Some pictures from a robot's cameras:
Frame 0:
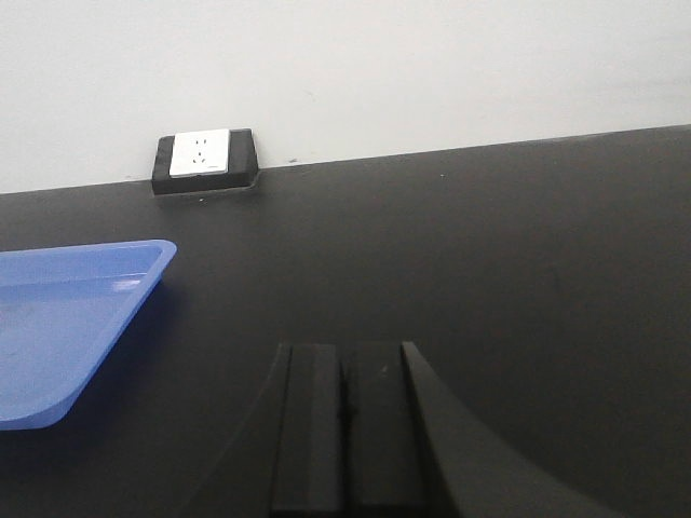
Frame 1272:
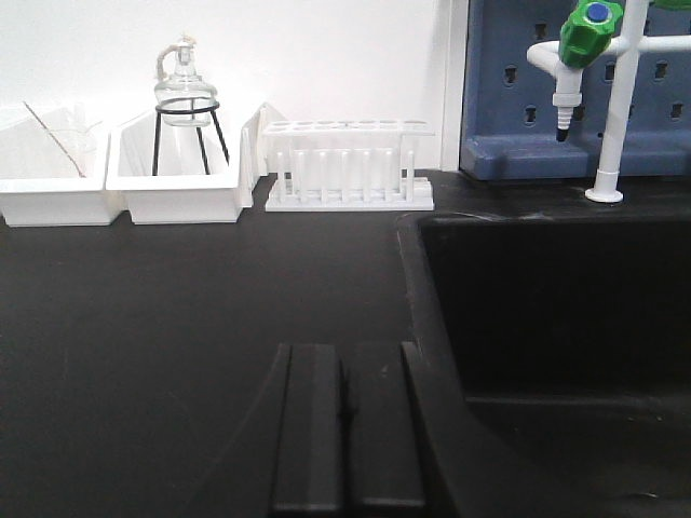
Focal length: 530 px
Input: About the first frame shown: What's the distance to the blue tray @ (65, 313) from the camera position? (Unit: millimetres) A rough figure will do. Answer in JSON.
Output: {"estimate_mm": 503}
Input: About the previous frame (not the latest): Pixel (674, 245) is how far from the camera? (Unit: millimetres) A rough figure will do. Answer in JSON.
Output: {"estimate_mm": 507}
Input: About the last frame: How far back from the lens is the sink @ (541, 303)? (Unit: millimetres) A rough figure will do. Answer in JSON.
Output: {"estimate_mm": 678}
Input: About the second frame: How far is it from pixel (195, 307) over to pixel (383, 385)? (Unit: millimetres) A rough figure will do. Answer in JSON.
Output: {"estimate_mm": 408}
